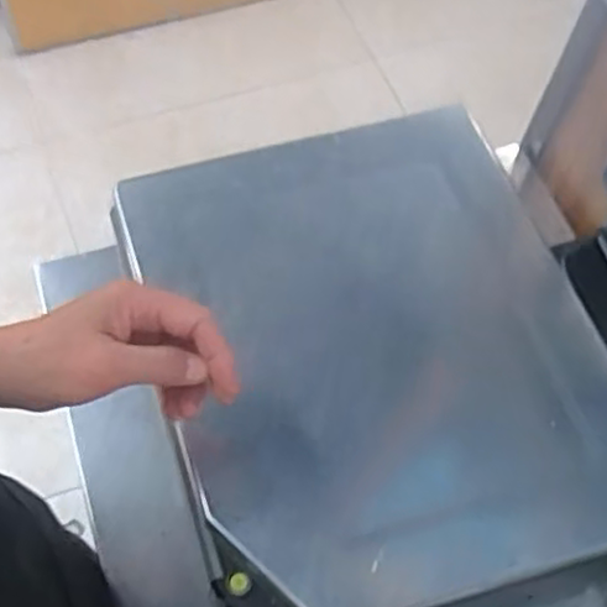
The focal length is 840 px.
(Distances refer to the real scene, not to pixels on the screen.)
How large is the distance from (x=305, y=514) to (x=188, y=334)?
0.491ft

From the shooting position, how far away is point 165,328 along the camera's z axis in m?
0.443

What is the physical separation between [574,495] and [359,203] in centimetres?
25.4

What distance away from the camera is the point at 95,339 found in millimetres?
427

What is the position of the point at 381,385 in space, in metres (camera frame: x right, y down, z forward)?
(0.052, 0.055, 0.577)

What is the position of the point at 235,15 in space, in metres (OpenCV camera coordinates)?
(-0.168, -0.706, 2.067)

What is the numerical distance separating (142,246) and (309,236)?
123 millimetres

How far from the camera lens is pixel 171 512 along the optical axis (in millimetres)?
653

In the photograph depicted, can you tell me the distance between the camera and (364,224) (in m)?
0.635

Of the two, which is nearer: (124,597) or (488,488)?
(488,488)

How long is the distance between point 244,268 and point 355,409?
0.131 metres

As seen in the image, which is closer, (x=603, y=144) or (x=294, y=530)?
(x=294, y=530)

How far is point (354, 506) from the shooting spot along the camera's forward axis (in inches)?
20.73

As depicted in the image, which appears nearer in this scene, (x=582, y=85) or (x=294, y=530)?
(x=294, y=530)

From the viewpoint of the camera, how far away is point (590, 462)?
1.826ft

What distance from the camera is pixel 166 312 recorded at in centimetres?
44.1

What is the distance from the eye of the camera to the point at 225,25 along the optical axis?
202.6 centimetres

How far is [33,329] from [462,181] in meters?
0.364

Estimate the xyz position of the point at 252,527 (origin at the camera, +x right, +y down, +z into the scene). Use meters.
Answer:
(-0.031, 0.137, 0.512)

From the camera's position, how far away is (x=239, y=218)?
2.062 ft

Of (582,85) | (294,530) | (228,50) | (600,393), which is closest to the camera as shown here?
(294,530)

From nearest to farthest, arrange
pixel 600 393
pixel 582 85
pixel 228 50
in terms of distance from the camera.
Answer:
1. pixel 600 393
2. pixel 582 85
3. pixel 228 50

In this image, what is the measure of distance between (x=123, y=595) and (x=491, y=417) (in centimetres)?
30.7
